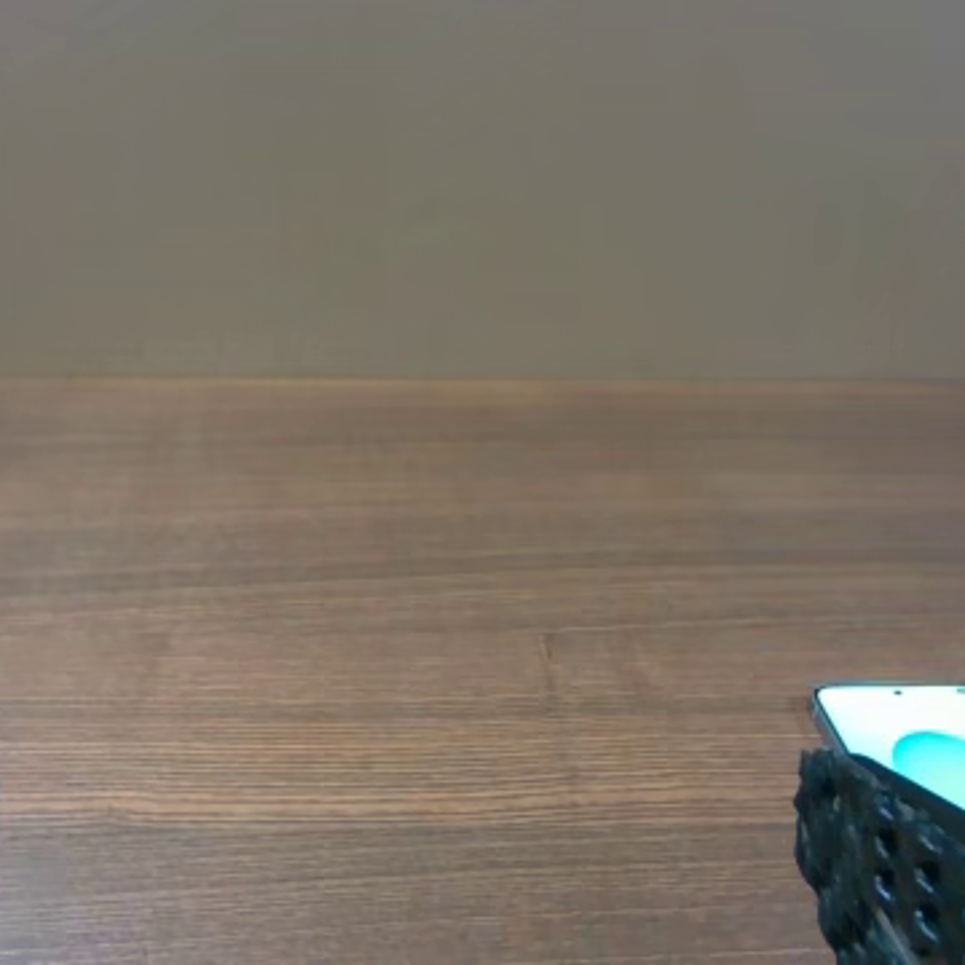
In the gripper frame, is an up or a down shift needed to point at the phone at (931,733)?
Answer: down
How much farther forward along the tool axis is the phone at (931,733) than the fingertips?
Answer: 7 in
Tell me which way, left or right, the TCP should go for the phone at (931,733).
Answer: right
